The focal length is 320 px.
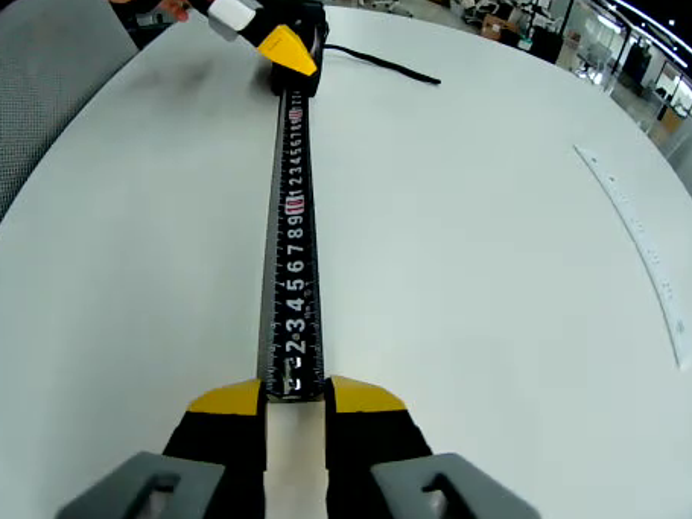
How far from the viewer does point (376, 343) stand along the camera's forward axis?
152 millimetres

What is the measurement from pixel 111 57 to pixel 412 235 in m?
0.416

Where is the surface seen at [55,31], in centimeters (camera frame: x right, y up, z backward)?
(-30.9, 24.4, -17.0)

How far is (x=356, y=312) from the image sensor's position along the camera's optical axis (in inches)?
6.28

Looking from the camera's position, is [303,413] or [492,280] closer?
[303,413]

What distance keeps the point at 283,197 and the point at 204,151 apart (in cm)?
8.1

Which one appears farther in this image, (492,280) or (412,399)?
(492,280)

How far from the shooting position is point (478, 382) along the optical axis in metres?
0.148

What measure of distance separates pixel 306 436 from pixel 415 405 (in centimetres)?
5.1

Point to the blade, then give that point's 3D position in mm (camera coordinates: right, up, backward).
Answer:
(291, 219), at (-29, 21, -170)

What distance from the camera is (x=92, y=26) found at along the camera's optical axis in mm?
220

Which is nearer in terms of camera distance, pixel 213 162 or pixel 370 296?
pixel 370 296

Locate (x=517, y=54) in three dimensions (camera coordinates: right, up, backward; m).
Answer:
(0.418, 0.447, -0.552)

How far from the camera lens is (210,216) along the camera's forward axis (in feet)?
0.574

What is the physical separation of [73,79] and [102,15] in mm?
115

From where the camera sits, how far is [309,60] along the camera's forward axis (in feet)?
0.701

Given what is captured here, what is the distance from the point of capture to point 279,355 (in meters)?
0.125

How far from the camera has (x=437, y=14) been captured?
3.572 m
